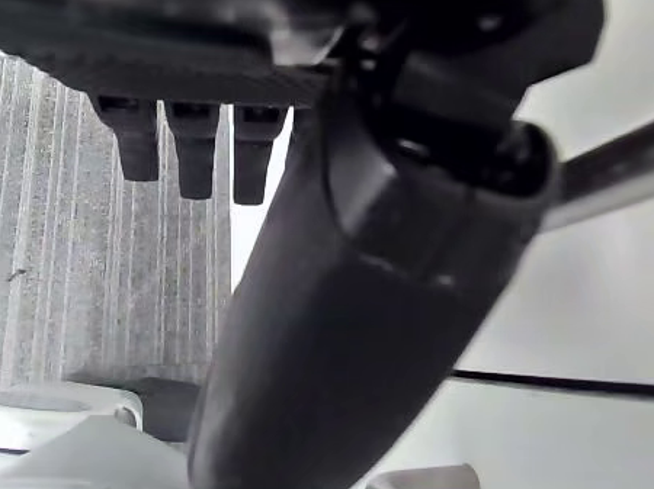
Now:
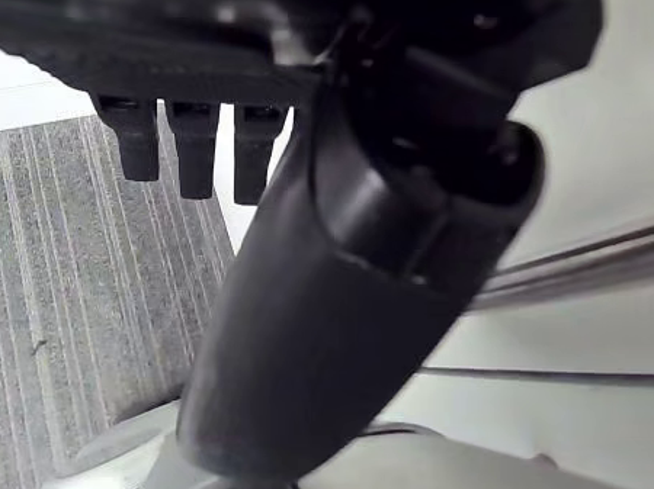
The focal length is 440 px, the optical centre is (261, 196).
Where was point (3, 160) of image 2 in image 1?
[35, 88]
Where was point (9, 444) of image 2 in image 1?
out of view
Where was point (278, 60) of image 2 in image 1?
on the gripper
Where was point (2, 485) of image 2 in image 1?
out of view
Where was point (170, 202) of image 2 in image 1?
hidden
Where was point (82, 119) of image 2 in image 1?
hidden
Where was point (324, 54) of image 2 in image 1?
on the gripper
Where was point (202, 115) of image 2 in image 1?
on the gripper
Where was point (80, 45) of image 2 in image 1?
on the gripper
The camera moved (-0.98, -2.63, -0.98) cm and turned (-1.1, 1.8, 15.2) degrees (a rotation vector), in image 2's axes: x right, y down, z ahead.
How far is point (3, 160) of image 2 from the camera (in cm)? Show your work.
In image 1: (35, 88)
Lens distortion: small
Without the rotation = (35, 88) rotated by (1.1, -1.8, -15.2) degrees = (-6, 143)
Parallax in y = 143 − 160 = -17 px
Pixels from centre = 143 − 196 = -53 px
Depth = (focal length × move down − pixels from centre × move ahead) / parallax = (440 × (-2.63) − (-53) × (-0.98)) / (-17) = (-1157.2 − 51.94) / (-17) = -1209.14 / (-17) = 71.1 cm
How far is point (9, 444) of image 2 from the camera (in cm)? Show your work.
In image 1: out of view, so can't triangulate
Depth ≈ 60.1 cm
